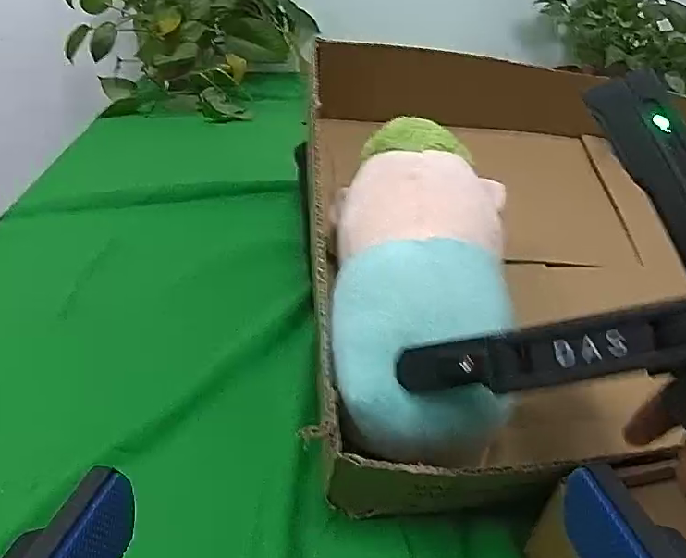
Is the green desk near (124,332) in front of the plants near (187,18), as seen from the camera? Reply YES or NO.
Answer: YES.
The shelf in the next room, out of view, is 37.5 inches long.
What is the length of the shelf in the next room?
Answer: 37.5 inches
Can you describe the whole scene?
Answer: A soft toy with a green top, a pink middle and a light blue lower part lies along the left side of an open cardboard box. The box rests on a green cloth, with leafy plants and a pale wall behind it. A black device marked DAS reaches in from the right, and blue-padded gripper fingers show at the bottom corners.
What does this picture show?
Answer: A plush toy in pink, light blue and green lies in a cardboard box on a green cloth, with black gripper parts in view.
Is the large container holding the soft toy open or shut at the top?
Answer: Open at the top
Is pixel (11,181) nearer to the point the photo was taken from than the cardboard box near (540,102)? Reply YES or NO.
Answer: NO.
